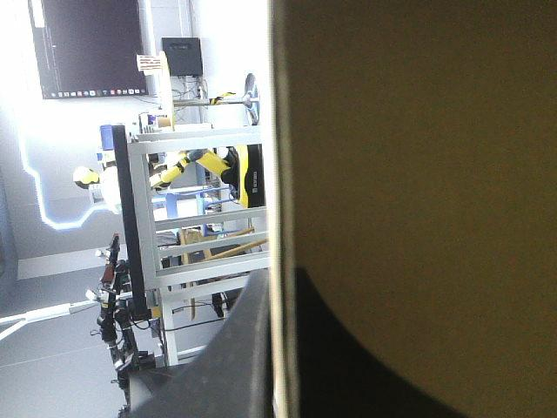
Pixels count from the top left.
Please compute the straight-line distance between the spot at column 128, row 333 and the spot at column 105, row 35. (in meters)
4.00 m
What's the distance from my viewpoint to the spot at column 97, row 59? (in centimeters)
483 cm
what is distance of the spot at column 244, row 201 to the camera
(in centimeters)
355 cm
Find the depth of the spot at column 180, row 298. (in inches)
73 in
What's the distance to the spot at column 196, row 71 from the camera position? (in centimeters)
510 cm
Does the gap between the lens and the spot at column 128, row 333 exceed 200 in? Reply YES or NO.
NO
